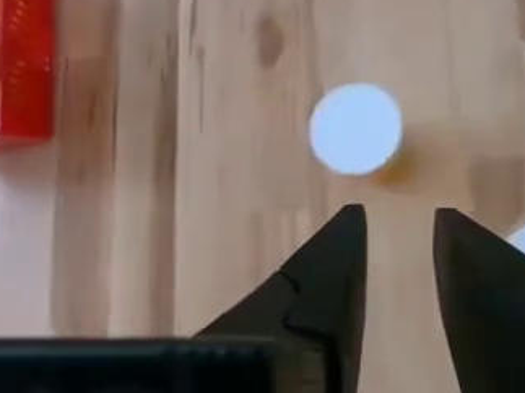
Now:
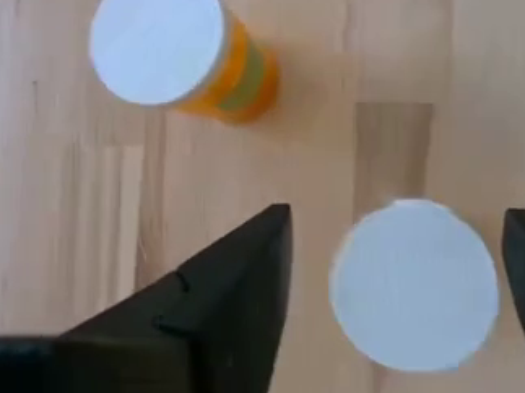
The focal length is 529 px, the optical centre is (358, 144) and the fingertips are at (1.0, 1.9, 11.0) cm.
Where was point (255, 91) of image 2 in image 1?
[397, 160]
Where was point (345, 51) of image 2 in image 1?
[455, 126]
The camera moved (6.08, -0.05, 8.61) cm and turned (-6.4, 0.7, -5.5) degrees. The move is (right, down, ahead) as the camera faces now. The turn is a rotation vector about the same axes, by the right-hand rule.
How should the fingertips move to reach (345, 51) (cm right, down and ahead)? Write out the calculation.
In image 1: (455, 126)
Lens distortion: small
Without the rotation = (455, 126) rotated by (6.4, -0.7, 5.5) degrees = (453, 76)
Parallax in x = 453 - 345 = 108 px
Pixels from centre = 453 - 358 = 95 px
Depth = (focal length * move right - pixels from centre * move ahead) / parallax = (529 * 6.08 - 95 * 8.61) / 108 = (3216.32 - 817.95) / 108 = 2398.37 / 108 = 22.2 cm
Right of the camera = (x - centre x) * depth / focal length = (345 - 358) * 22.2 / 529 = -0.5 cm
Down from the camera = (y - centre y) * depth / focal length = (51 - 144) * 22.2 / 529 = -3.9 cm
From the fingertips = (right, down, depth) - fingertips = (-0.5, -3.9, 22.2) - (1.0, 1.9, 11.0) = (-1.5, -5.8, 11.2) cm
Would closing now pinch that exact spot? no
